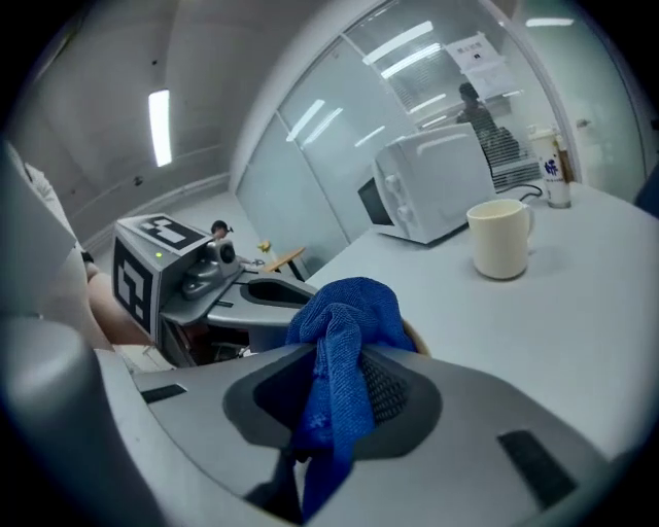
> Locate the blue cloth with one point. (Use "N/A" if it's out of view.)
345,310
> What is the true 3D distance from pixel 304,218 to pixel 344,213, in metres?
0.65 m
